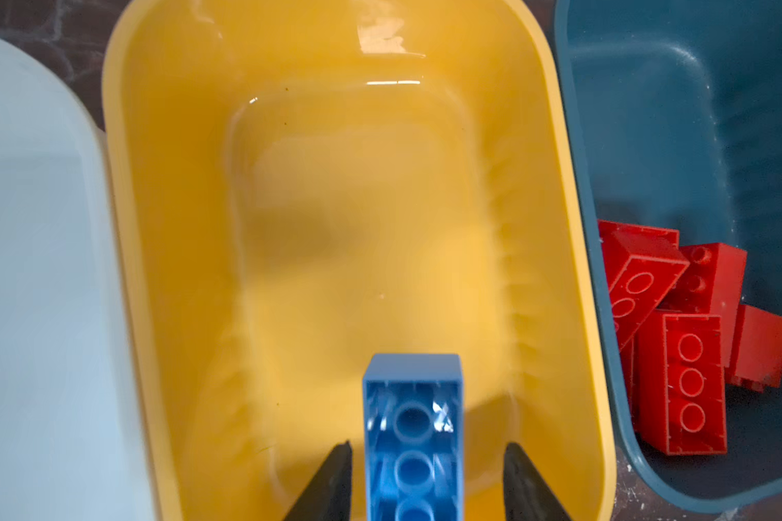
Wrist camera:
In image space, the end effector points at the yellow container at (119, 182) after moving up.
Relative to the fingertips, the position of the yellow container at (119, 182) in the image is higher.
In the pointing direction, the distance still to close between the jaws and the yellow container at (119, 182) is 5.2 cm.
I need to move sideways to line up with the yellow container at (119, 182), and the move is 9.8 cm to the left.
